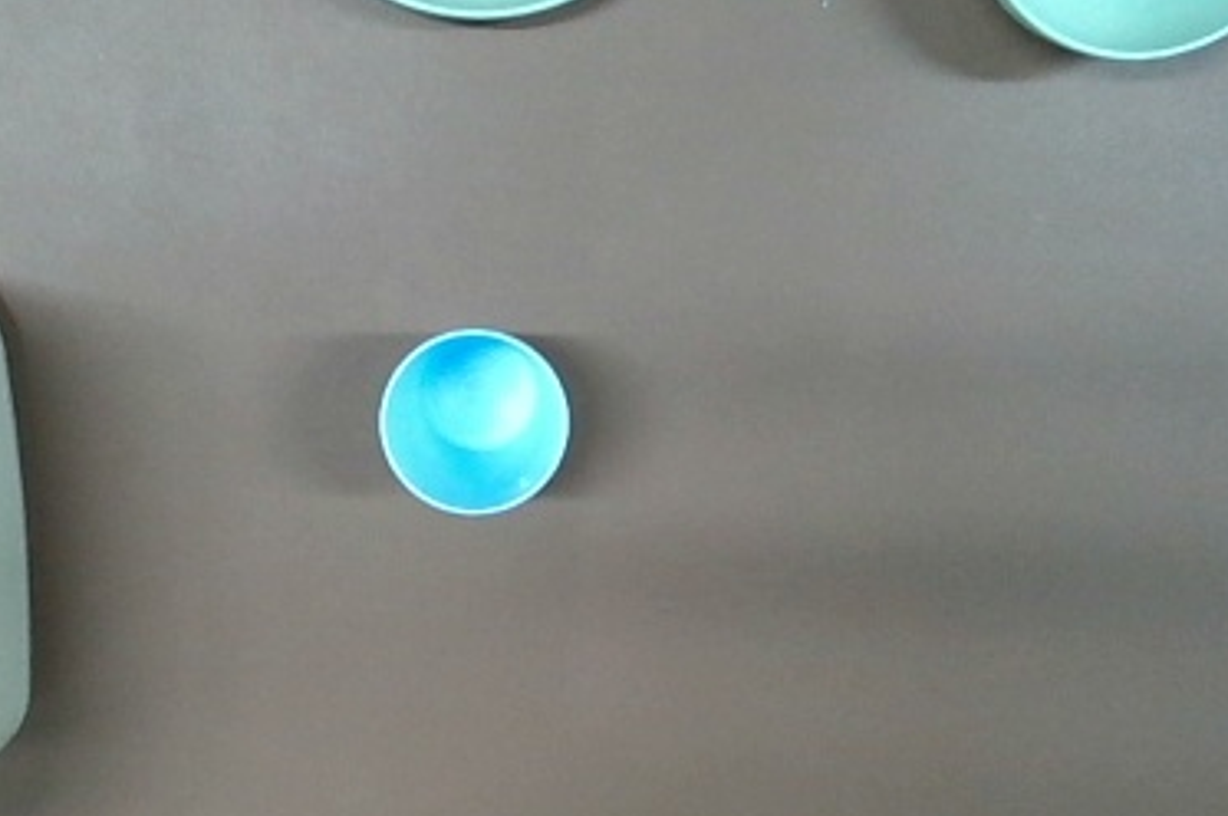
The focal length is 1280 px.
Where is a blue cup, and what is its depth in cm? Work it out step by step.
Position in the image: (475, 406)
Endpoints: (380, 422), (567, 422)
Size in pixels = 567 − 380 = 187 px
Actual size ≈ 8.3 cm
Distance from the camera = focal length × actual size / size in pixels = 1280 × 8.3 / 187 = 56.8 cm
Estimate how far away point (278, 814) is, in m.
0.661
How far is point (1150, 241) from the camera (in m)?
0.568
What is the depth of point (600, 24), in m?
0.566
